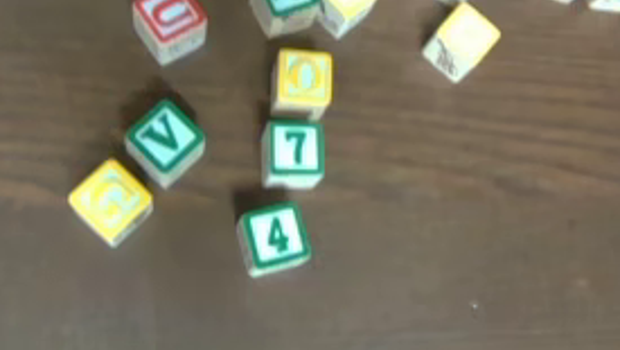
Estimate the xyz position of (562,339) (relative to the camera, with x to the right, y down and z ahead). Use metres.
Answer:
(0.147, 0.095, 0.427)

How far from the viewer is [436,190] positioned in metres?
0.434

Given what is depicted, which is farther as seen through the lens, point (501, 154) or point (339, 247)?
point (501, 154)

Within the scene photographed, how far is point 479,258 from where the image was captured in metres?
0.429

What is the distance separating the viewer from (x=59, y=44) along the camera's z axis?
1.353ft

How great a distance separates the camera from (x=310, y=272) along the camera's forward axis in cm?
40.9

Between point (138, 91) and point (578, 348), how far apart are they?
0.293 m

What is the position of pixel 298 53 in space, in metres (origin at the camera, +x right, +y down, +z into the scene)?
(-0.006, -0.068, 0.404)

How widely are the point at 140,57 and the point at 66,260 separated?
12.0 centimetres

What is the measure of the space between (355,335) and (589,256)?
0.506 ft

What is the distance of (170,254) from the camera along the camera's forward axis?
0.397 meters

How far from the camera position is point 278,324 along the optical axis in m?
0.399

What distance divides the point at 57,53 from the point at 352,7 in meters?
0.169

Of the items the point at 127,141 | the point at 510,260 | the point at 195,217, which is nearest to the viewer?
the point at 127,141

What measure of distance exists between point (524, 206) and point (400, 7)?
0.476 feet

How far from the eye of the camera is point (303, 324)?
401 millimetres

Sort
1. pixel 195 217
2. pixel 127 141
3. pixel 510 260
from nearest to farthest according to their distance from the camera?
pixel 127 141 < pixel 195 217 < pixel 510 260

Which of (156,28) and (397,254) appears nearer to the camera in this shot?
(156,28)

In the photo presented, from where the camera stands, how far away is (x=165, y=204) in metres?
0.403

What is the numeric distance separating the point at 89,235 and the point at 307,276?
11.9 cm

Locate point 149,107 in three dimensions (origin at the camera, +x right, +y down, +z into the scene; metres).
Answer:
(-0.090, -0.038, 0.414)

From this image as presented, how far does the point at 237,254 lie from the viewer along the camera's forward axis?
404 millimetres

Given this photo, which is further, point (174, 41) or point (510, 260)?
point (510, 260)
